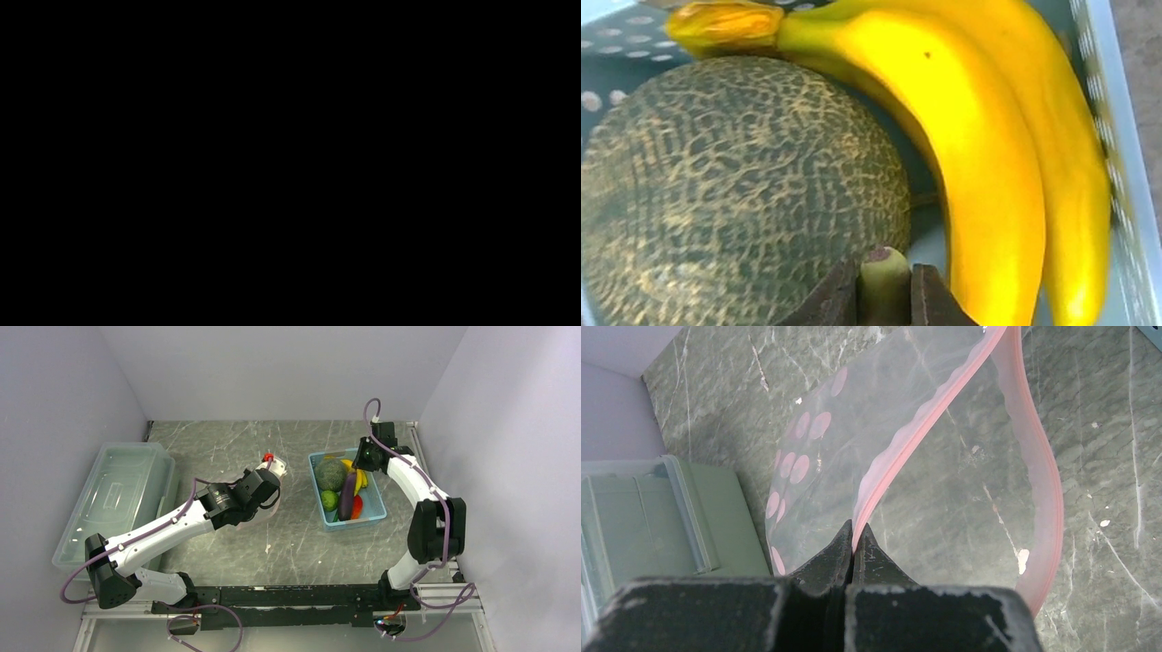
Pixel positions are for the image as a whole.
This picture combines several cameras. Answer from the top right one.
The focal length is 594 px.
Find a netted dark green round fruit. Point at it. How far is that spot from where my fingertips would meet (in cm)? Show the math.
Where the fingertips would meet: at (887, 276), depth ≈ 14.9 cm
Netted dark green round fruit: at (731, 191), depth ≈ 16.6 cm
Ahead = object depth − fingertip depth = 16.6 − 14.9 = 1.7 cm
Right of the fingertips ≈ -4.5 cm
Down from the fingertips ≈ -2.2 cm
Straight-line distance = √(ahead² + right² + down²) = √(1.7² + (-4.5)² + (-2.2)²) = 5.3 cm
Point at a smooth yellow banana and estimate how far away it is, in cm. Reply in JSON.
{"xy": [977, 123], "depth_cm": 18.5}
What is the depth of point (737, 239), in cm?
16.6
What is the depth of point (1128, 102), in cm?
16.3
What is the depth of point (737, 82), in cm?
18.4
